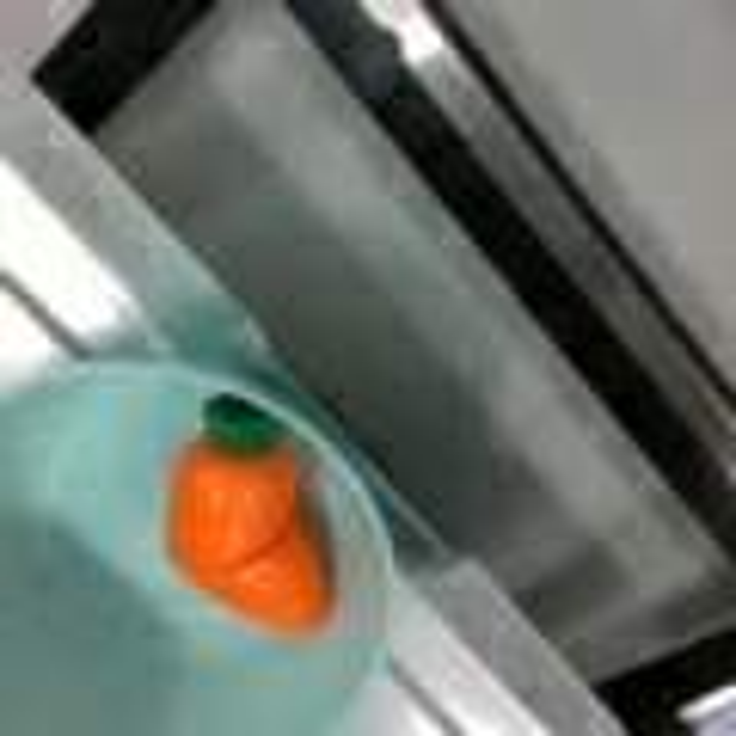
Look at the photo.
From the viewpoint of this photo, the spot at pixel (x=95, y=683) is 29.0 cm away.
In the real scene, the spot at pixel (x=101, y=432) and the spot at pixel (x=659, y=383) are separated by 17.0 cm, point to point.
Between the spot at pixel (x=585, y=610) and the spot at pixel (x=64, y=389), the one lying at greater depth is the spot at pixel (x=585, y=610).
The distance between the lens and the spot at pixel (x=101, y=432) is 27.9 cm.
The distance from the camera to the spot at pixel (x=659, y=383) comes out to 28.7 cm.
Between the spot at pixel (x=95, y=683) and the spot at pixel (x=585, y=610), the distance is 18.3 cm.
